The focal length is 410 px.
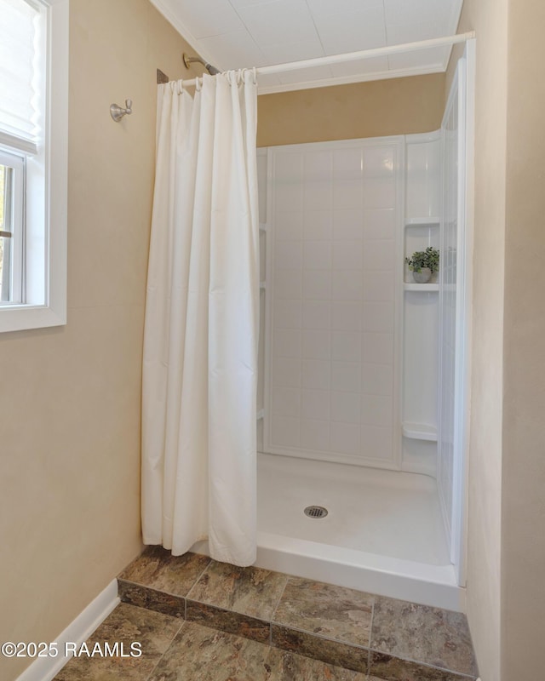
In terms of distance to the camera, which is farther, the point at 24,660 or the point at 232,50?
the point at 232,50

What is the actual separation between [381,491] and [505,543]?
135cm

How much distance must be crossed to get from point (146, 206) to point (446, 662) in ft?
6.21

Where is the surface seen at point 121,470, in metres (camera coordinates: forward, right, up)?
(1.61, -0.59, -0.50)

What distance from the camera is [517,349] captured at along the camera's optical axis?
3.31ft

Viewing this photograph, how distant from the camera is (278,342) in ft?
8.63

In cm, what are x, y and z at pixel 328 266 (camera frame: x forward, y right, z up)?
(251, 34, 45)

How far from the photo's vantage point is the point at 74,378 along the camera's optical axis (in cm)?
136

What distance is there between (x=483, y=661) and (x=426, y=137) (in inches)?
91.7

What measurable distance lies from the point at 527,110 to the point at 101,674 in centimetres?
197

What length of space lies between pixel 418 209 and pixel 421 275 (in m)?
0.38

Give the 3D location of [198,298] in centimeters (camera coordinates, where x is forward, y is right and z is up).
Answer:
(163, -29, 17)

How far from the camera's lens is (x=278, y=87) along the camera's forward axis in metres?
2.49

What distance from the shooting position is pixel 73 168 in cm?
132

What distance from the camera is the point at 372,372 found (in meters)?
2.46

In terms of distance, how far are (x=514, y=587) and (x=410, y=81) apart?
7.97 feet

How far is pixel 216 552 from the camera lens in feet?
5.38

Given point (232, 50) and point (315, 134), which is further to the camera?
point (315, 134)

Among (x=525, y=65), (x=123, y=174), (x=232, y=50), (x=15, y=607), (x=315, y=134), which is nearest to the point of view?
(x=525, y=65)

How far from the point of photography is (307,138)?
252 cm

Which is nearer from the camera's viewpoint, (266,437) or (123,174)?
(123,174)

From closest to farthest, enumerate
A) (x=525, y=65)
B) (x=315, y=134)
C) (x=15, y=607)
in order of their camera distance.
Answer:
(x=525, y=65) < (x=15, y=607) < (x=315, y=134)

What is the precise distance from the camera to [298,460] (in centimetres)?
261
